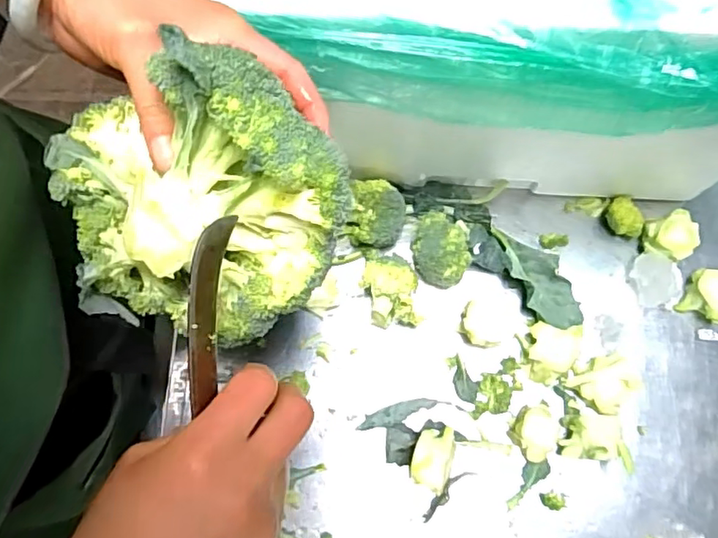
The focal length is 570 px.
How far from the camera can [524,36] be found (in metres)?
0.302

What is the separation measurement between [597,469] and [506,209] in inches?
9.62

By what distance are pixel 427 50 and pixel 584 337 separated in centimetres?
30.7

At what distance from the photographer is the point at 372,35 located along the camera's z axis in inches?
12.35

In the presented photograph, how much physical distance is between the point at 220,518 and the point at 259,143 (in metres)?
0.153

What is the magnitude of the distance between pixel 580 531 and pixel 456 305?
211 millimetres

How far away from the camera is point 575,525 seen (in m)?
0.469

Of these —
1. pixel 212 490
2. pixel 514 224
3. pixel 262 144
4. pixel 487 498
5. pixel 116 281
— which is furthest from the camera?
pixel 514 224

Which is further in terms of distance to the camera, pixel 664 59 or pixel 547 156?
pixel 547 156

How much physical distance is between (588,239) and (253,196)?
1.223ft

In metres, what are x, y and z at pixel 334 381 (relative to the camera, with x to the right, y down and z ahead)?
(-0.022, 0.101, 0.513)

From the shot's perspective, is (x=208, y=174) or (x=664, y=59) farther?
(x=664, y=59)

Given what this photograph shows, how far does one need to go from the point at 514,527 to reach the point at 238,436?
330mm

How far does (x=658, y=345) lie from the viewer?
1.651ft

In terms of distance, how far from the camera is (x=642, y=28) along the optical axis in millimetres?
300

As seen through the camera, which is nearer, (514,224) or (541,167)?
(541,167)

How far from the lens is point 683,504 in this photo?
469mm

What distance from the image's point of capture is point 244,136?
0.244 metres

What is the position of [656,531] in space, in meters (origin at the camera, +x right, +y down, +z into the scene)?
(0.243, 0.213, 0.464)

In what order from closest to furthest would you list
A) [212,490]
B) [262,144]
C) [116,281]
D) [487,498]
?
[212,490]
[262,144]
[116,281]
[487,498]

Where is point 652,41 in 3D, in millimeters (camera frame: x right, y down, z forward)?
(159, -124, 302)

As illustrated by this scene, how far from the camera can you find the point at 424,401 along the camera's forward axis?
0.497m

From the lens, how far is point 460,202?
536 millimetres
